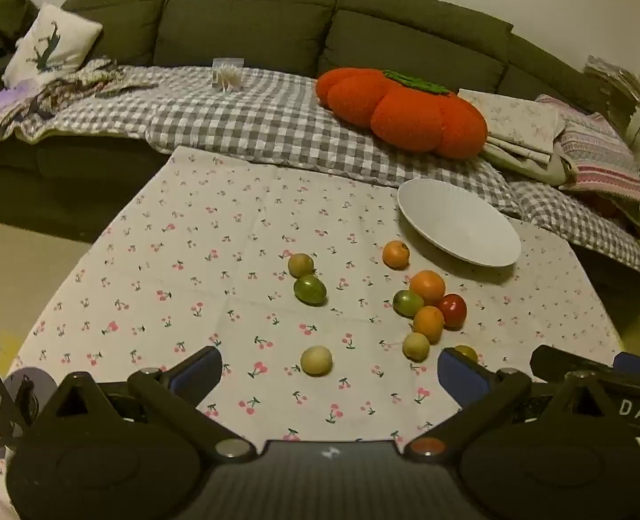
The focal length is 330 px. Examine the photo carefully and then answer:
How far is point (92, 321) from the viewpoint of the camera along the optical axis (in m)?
0.268

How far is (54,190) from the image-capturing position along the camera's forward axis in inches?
23.78

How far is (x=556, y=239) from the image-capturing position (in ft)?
1.799

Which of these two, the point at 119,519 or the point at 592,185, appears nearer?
the point at 119,519

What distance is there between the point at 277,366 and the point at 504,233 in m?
0.414

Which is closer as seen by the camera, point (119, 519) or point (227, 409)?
point (119, 519)

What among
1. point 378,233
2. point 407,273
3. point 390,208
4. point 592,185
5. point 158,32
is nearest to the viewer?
point 407,273

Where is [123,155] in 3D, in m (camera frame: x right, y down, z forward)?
(-0.380, -0.206, 0.541)

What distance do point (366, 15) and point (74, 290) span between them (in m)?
1.062

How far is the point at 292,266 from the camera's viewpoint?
0.362 meters

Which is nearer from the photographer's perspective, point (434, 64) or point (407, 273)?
point (407, 273)

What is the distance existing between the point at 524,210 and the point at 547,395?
695mm

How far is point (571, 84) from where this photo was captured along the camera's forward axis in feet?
2.754

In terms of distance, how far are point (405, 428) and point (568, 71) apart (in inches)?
53.05

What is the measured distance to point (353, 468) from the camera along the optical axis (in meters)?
0.053

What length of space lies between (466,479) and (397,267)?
0.368m

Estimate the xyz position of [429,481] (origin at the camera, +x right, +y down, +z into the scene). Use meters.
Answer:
(0.019, 0.040, 0.048)

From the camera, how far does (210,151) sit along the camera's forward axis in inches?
20.86

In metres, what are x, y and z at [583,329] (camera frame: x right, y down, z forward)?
(0.407, 0.103, 0.387)

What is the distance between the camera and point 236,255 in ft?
1.229

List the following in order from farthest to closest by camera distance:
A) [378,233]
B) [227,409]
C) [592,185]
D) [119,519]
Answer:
1. [592,185]
2. [378,233]
3. [227,409]
4. [119,519]

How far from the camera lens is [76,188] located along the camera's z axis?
0.599m

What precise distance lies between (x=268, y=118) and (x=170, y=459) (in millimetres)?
577
